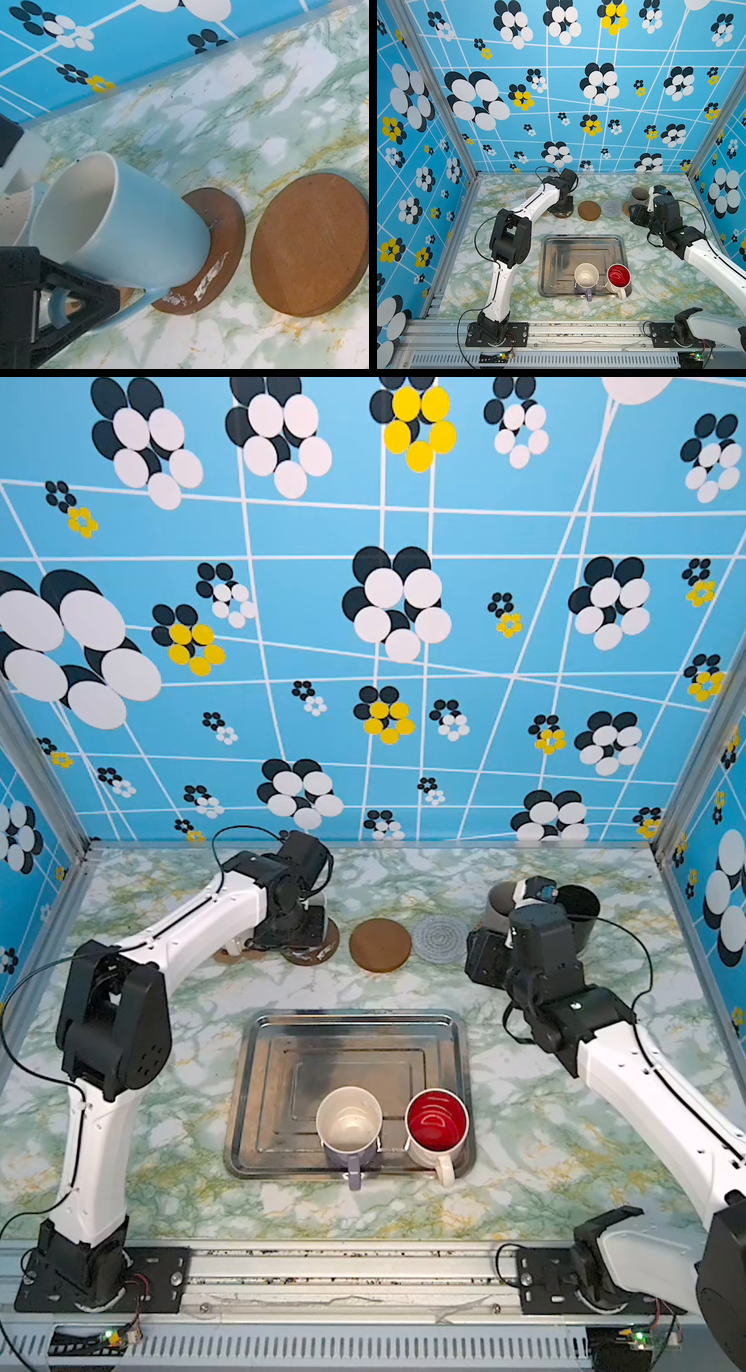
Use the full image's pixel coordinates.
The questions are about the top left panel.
* **the round brown coaster at (215, 244) vs the light blue cup at (119, 215) depth delta:** 0.064 metres
* **distant one of the point at (237, 262), the bare brown disc at (312, 244):** the point at (237, 262)
* **the point at (310, 4) depth (from camera):** 0.511 metres
* **the bare brown disc at (312, 244) ↔ the round brown coaster at (215, 244) distance:** 0.101 metres
